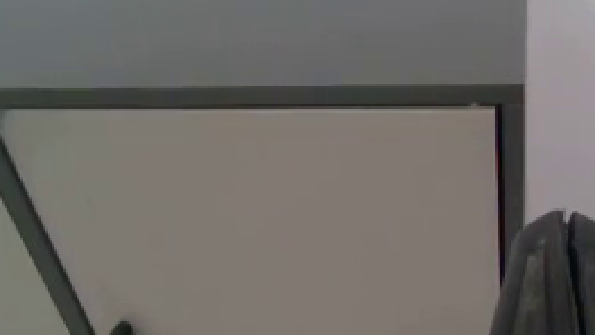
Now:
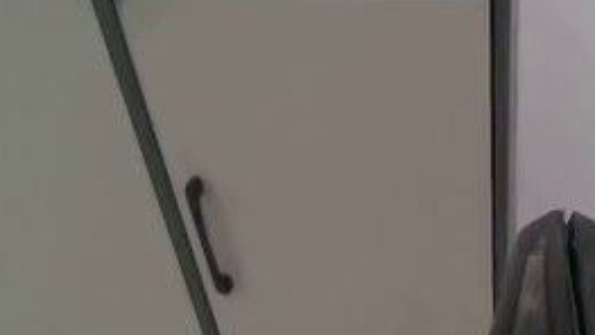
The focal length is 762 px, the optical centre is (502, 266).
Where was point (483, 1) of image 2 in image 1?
[487, 113]
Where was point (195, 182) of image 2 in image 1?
[123, 328]
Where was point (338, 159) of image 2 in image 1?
[303, 301]
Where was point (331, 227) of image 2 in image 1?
out of view
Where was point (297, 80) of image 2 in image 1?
[244, 210]
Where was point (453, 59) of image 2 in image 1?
[449, 184]
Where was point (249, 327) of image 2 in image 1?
out of view
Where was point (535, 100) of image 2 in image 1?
[546, 171]
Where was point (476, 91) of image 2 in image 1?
[480, 221]
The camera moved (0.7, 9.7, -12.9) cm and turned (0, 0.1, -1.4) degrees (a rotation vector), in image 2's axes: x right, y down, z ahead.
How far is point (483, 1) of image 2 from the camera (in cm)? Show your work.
Match in image 1: (487, 113)
Lens distortion: small
Without the rotation = (487, 113) rotated by (0, -0.1, 1.4) degrees = (489, 113)
Parallax in y = 113 − 1 = 112 px
Pixels from centre = 113 − 266 = -153 px
Depth = (focal length × move down − pixels from centre × move ahead) ÷ parallax = (762 × 9.7 − (-153) × (-12.9)) ÷ 112 = (7391.4 − 1973.7) ÷ 112 = 5417.7 ÷ 112 = 48.4 cm
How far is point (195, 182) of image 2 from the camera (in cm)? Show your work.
Match in image 1: (123, 328)
Lens distortion: small
Without the rotation = (123, 328) rotated by (0, -0.1, 1.4) degrees = (120, 319)
Parallax in y = 319 − 182 = 137 px
Pixels from centre = 319 − 266 = 53 px
Depth = (focal length × move down − pixels from centre × move ahead) ÷ parallax = (762 × 9.7 − 53 × (-12.9)) ÷ 137 = (7391.4 − (-683.7)) ÷ 137 = 8075.1 ÷ 137 = 58.9 cm
